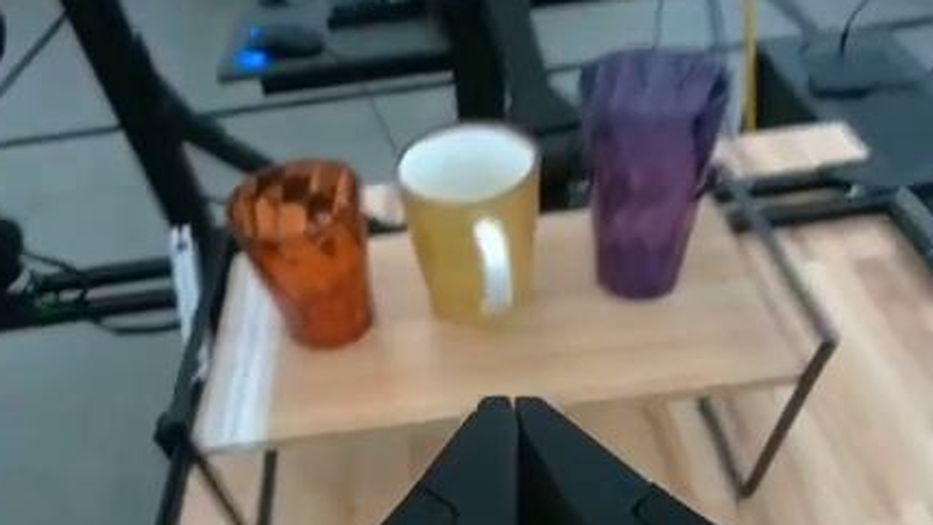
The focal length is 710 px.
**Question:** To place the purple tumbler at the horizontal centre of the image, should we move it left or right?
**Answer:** left

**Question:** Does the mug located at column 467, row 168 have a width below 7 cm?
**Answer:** no

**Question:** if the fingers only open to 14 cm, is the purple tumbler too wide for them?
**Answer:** no

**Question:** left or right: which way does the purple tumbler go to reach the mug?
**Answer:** left

